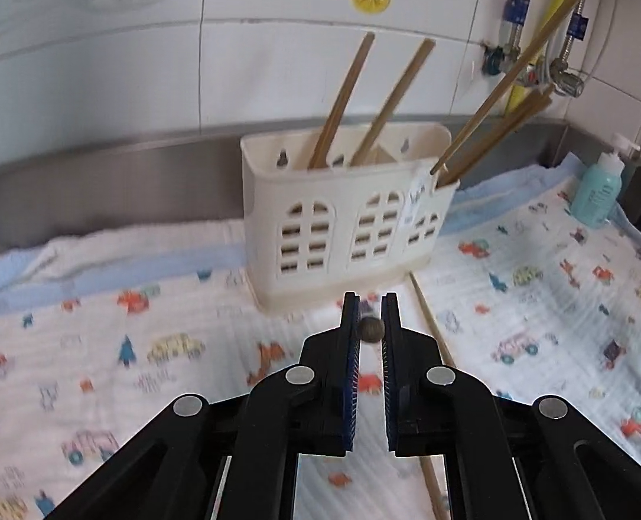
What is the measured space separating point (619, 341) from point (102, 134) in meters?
0.595

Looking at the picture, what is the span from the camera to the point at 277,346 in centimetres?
29.8

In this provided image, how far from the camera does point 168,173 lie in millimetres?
331

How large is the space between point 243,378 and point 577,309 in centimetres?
35.9

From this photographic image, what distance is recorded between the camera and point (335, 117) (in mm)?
270

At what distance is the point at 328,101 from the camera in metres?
0.378

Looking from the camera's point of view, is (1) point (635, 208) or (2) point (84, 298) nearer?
(2) point (84, 298)

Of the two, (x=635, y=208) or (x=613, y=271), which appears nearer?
(x=613, y=271)

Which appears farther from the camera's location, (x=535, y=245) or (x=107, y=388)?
(x=535, y=245)

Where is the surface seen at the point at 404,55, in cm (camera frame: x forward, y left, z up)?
(36.9, -9.4, 23.8)

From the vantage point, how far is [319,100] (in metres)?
0.374

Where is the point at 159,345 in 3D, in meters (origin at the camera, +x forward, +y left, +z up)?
(0.282, 0.137, -0.075)

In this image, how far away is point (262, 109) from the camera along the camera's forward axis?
35.5 centimetres

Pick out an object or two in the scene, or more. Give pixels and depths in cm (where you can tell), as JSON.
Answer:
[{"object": "teal bottle", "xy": [597, 190], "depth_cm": 44.6}, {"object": "cream plastic utensil holder", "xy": [347, 212], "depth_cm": 27.1}, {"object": "chopstick", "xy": [369, 329]}]

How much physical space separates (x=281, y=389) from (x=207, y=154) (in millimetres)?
306

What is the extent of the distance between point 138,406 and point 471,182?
1.726 feet

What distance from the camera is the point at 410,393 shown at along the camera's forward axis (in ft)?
0.255

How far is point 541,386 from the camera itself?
0.272m
